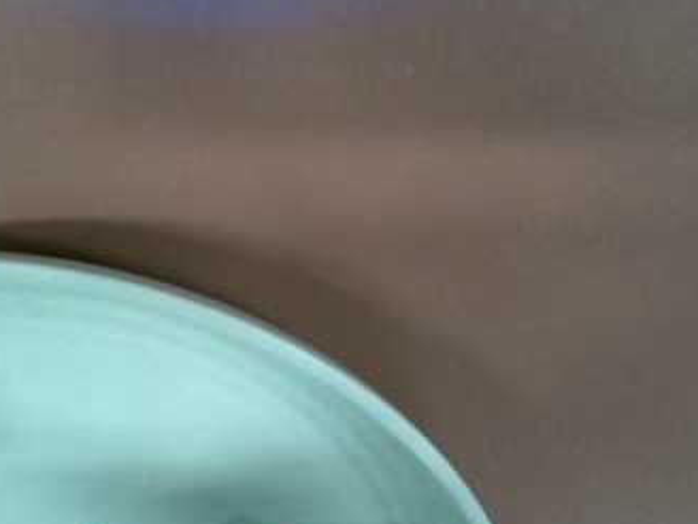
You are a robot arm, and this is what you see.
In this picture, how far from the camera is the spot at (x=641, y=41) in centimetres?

13.8

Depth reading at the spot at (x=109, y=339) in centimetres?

14.5

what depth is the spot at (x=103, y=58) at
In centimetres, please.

13.2

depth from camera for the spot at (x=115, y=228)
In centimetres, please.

14.4

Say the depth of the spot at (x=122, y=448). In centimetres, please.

15.8

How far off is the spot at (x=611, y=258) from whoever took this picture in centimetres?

15.3

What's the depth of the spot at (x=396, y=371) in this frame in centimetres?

16.0

